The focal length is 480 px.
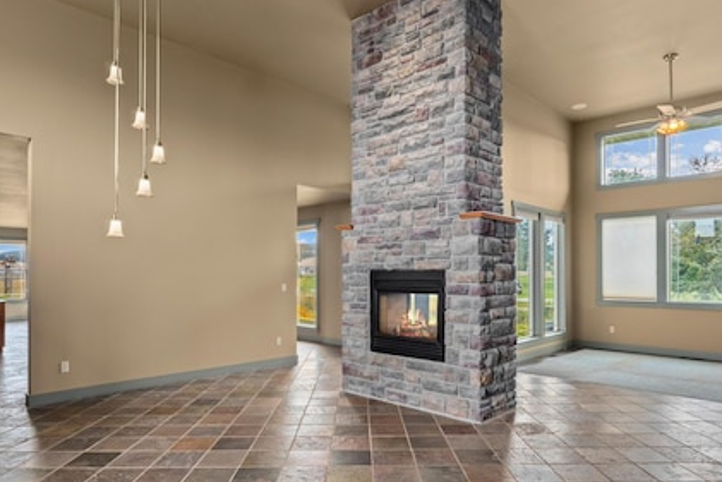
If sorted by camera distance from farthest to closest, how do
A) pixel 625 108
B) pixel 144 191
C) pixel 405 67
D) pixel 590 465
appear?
pixel 625 108, pixel 405 67, pixel 144 191, pixel 590 465

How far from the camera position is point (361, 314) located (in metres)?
4.75

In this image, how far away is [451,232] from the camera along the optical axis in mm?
4064

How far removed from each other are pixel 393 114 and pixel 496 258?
1.67 metres

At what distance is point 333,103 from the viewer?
7.21 metres

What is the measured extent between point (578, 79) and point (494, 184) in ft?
10.8

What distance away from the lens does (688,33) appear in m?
5.21

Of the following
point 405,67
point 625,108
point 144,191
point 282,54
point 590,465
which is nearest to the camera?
point 590,465

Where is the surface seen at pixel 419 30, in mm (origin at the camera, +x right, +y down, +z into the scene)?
(535, -1922, 4382)

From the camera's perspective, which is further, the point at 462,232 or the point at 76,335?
the point at 76,335

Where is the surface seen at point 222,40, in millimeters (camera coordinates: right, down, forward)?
(-1545, -2236, 5418)

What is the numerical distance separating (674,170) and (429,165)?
17.3ft

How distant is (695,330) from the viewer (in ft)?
23.0

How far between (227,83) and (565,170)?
5.65 metres

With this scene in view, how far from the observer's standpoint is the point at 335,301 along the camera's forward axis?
8.36 m

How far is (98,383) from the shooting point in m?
4.85

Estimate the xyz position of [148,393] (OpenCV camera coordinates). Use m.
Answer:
(-2.16, 1.56, 4.91)

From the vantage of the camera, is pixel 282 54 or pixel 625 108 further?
pixel 625 108

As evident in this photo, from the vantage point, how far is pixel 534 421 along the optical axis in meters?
3.98

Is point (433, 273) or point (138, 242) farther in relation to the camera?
point (138, 242)

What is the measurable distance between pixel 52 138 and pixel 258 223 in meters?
2.38

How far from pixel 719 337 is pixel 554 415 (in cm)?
443

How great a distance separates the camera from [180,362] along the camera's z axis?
17.8 ft
